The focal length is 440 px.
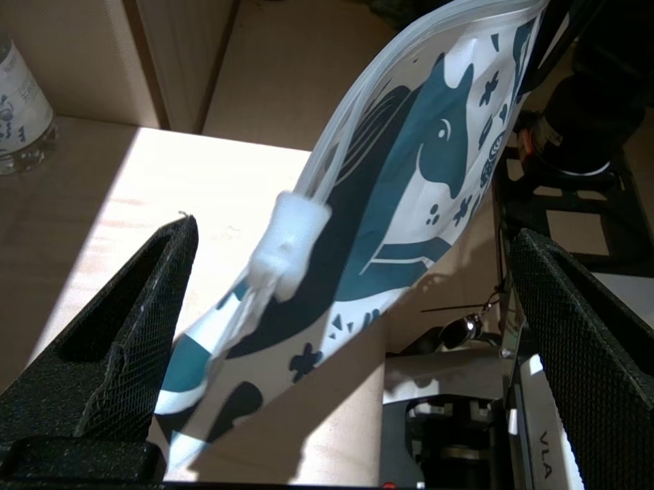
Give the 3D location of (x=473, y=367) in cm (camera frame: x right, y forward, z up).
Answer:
(26.1, 79.0, -21.9)

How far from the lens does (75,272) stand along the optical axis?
0.911 feet

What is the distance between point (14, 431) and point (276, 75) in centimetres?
157.6

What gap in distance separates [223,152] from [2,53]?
0.145 meters

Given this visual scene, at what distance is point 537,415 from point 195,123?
46.81 inches

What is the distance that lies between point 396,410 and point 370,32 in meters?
1.448

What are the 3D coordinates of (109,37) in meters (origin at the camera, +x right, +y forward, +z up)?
(-0.137, 0.278, 0.131)

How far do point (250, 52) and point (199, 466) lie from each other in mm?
1563

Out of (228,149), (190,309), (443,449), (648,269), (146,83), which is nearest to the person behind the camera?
(190,309)

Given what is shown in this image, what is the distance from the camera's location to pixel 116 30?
27.4 cm

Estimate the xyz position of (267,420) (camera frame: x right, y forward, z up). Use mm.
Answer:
(-33, 243, -98)

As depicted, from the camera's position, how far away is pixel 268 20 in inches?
65.61

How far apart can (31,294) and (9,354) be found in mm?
38

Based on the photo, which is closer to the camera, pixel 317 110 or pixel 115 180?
pixel 115 180

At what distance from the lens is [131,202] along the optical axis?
0.308 metres

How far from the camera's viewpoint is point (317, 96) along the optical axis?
4.862 feet

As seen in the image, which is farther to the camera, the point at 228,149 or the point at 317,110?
the point at 317,110

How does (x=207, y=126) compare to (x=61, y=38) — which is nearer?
(x=61, y=38)

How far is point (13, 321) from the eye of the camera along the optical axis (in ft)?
0.844

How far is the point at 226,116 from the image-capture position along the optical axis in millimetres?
1389

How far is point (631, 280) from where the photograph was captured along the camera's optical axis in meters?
0.414

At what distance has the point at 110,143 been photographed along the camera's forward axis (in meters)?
0.334

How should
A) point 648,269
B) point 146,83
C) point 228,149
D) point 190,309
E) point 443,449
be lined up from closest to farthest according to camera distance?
1. point 190,309
2. point 146,83
3. point 228,149
4. point 648,269
5. point 443,449
